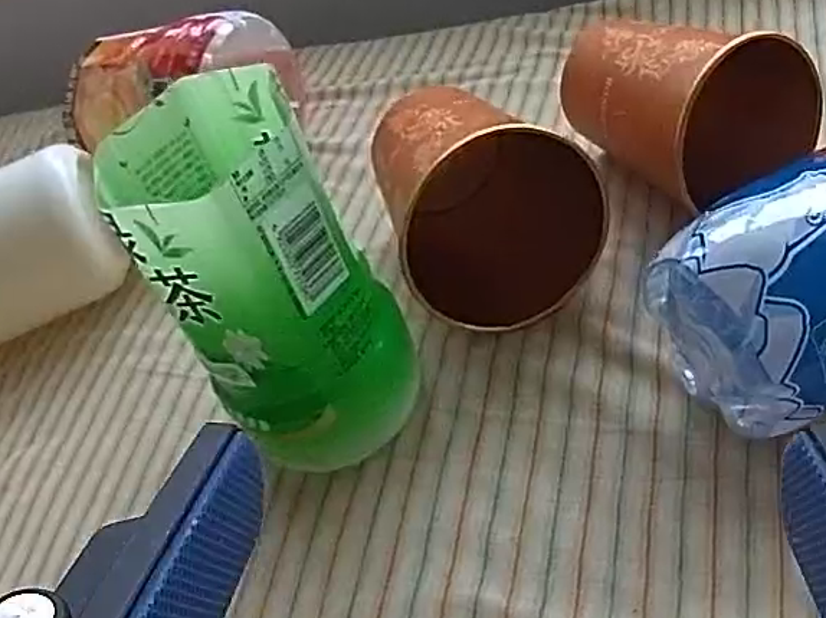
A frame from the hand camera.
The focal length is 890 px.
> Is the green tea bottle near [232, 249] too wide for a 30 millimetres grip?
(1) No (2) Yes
(2)
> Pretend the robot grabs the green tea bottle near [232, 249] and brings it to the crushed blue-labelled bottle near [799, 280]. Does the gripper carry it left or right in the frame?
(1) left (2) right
(2)
